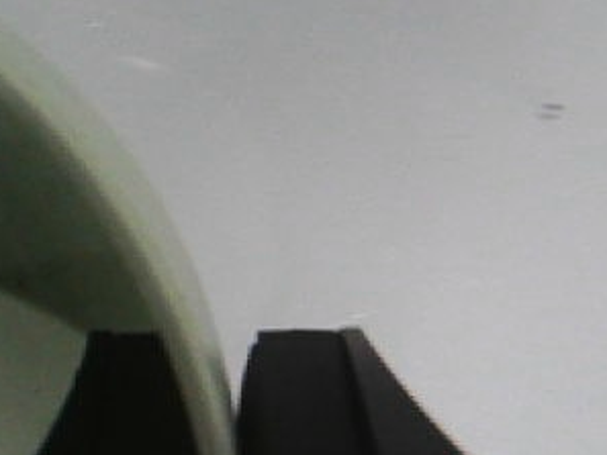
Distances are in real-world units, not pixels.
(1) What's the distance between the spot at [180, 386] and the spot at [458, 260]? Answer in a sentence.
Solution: Taking depth into account, the spot at [180, 386] and the spot at [458, 260] are 0.15m apart.
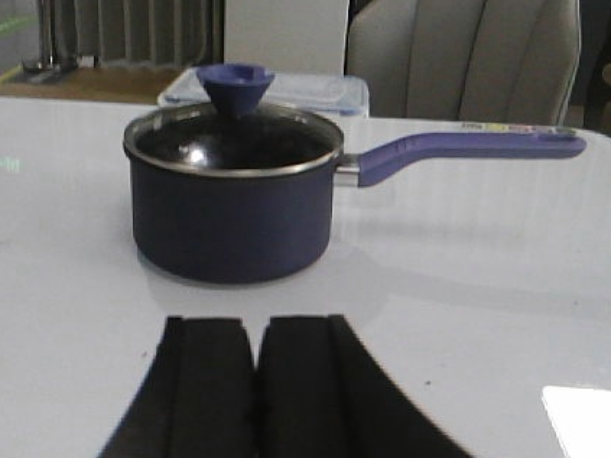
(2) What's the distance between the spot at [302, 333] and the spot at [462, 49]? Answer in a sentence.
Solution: Taking depth into account, the spot at [302, 333] and the spot at [462, 49] are 1.55m apart.
